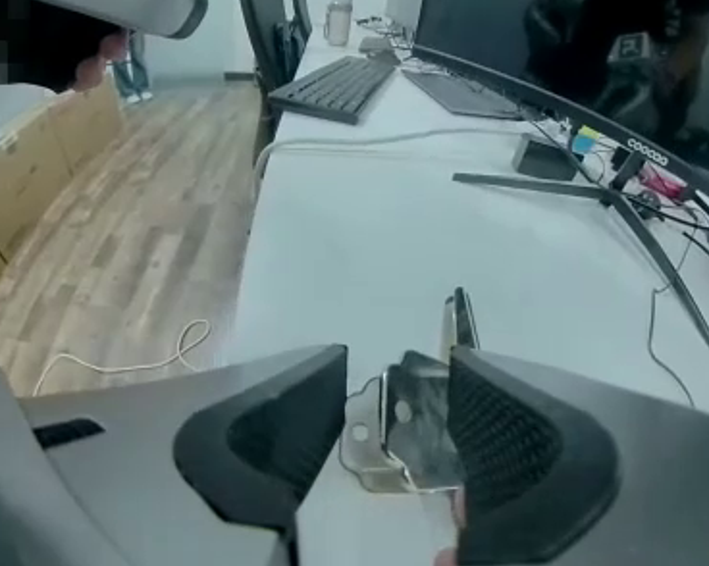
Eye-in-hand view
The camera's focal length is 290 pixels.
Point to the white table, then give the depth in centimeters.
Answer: (x=361, y=239), 23.7cm
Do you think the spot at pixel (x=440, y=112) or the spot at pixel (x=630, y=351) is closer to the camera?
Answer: The spot at pixel (x=630, y=351)
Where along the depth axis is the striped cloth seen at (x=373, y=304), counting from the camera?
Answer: No striped cloth in view
